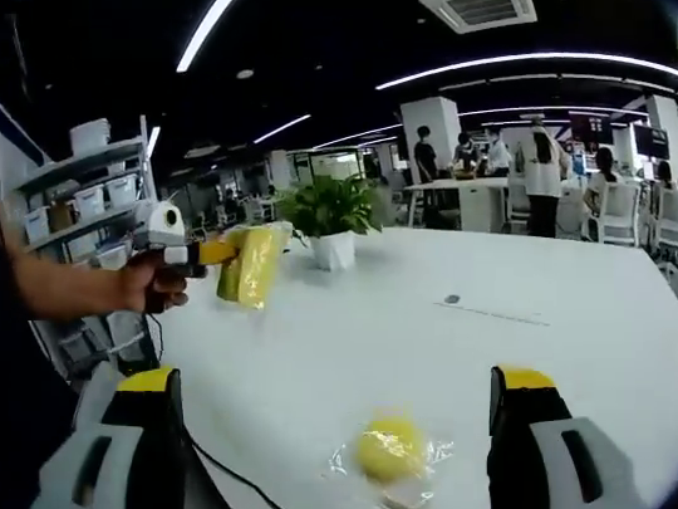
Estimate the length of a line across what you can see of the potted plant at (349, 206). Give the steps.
Real size ≈ 26.8 cm
Endpoints: (309, 238), (371, 189)
Apparent size = √((371 − 309)² + (238 − 189)²) = 79 px
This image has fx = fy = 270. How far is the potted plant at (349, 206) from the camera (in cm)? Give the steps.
Distance = focal length × real size / apparent size = 270 × 26.8 / 79 = 91.6 cm
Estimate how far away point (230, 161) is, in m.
5.23
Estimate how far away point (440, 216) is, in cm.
389.7
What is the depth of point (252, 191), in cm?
558.9
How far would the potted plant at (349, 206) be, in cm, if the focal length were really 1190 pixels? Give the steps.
Distance = focal length × real size / apparent size = 1190 × 26.8 / 79 = 403.7 cm
